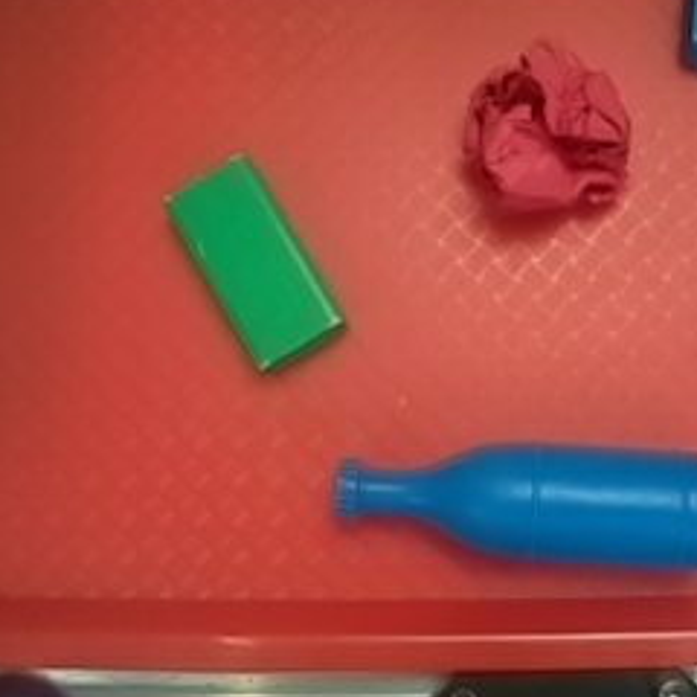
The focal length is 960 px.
<question>In a coordinate system for this image where y increases upward, would the green block seen at (x=257, y=259) get a higher y value than the blue bottle seen at (x=550, y=503)?</question>
<answer>yes</answer>
<question>If the image were rotated by four quarter turns, would the crumpled red cloth seen at (x=550, y=126) sit on the left or right?</question>
<answer>right</answer>
<question>Which border of the image, left or right, is nearer to the blue bottle seen at (x=550, y=503)?</question>
<answer>right</answer>
<question>If the green block seen at (x=257, y=259) slides left in the image, does the sideways gap between it and the blue bottle seen at (x=550, y=503) get smaller?</question>
<answer>no</answer>
